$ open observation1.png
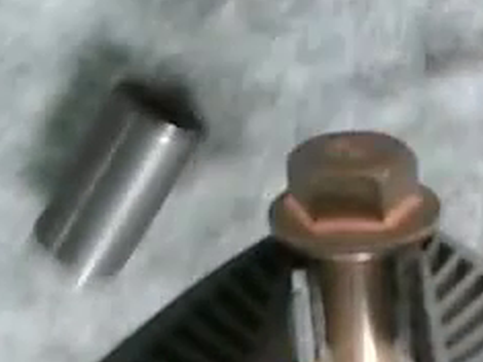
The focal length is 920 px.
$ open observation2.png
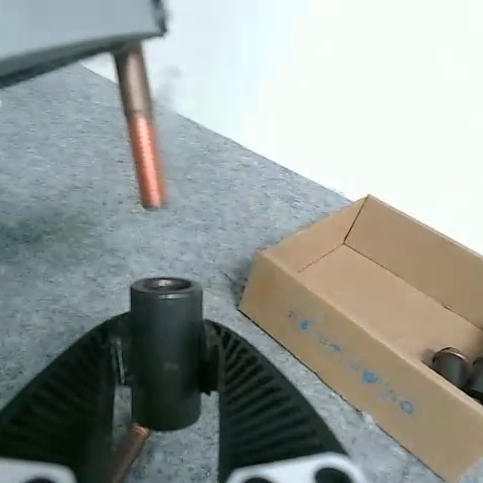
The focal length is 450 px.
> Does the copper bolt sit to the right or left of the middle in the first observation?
right
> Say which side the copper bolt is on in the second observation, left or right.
left
